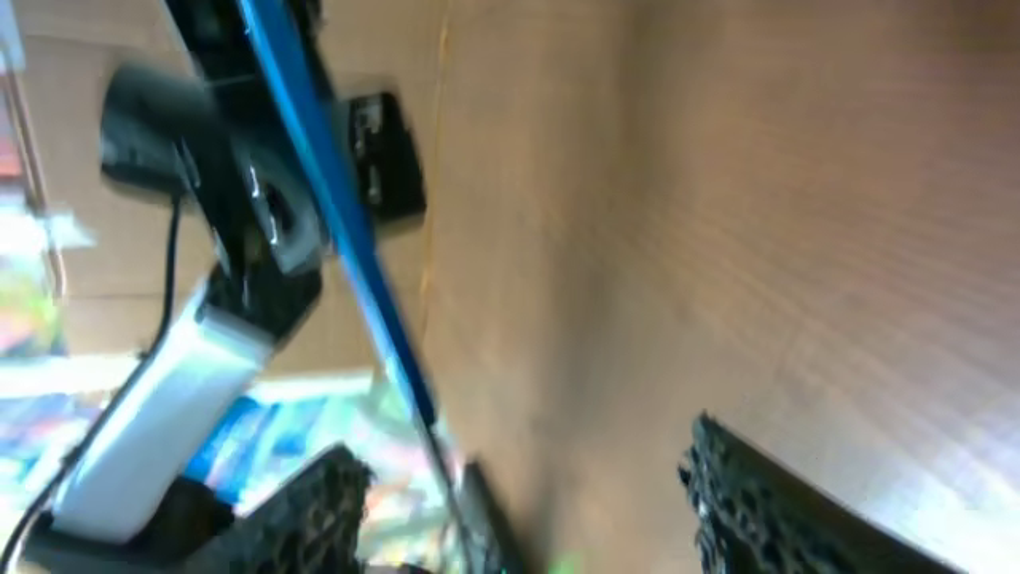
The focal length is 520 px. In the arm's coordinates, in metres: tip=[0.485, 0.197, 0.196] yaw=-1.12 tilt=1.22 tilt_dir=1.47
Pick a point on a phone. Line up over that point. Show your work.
Phone: at (327, 192)
Going straight down, the gripper lands: right of the image
Error right in the image ≈ -0.060 m
Error up in the image ≈ 0.065 m
Image right, in the arm's axes = (cos(yaw), sin(yaw)) = (cos(-1.12), sin(-1.12)) = (0.436, -0.900)
Image up, in the arm's axes = (-sin(yaw), cos(yaw)) = (0.900, 0.436)
Move = error right × image right + error up × image up = -0.060 × (0.436, -0.900) + 0.065 × (0.900, 0.436) = (0.032, 0.082) m
Goal = tip + move = (0.485, 0.197) + (0.032, 0.082) = (0.517, 0.279) m
Distance to move = √(0.032² + 0.082²) = 0.088 m
Lined up to begin with (within 0.02 m)? 0.088 ≥ 0.02, so no
